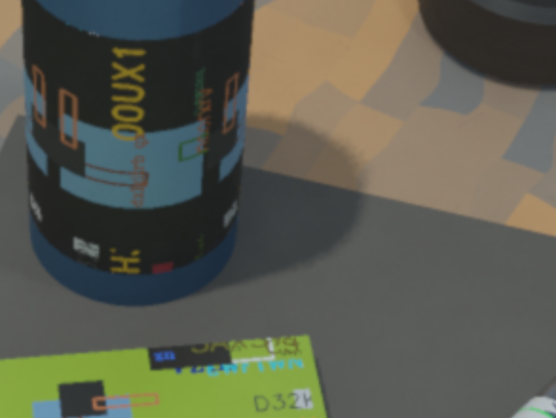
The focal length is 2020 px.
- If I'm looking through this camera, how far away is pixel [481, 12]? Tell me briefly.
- 68.9cm.
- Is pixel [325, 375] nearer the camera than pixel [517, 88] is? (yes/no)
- Yes
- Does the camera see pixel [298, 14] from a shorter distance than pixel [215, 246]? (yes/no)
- No
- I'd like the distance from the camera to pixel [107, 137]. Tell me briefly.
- Depth: 57.3cm.
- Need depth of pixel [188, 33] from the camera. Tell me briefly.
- Maybe 54.8cm.
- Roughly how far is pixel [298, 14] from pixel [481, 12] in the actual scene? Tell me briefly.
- Looks like 7.1cm.
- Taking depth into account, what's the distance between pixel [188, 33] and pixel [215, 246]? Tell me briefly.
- I get 9.5cm.
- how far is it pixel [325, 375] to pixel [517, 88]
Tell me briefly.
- Around 14.9cm, point to point.
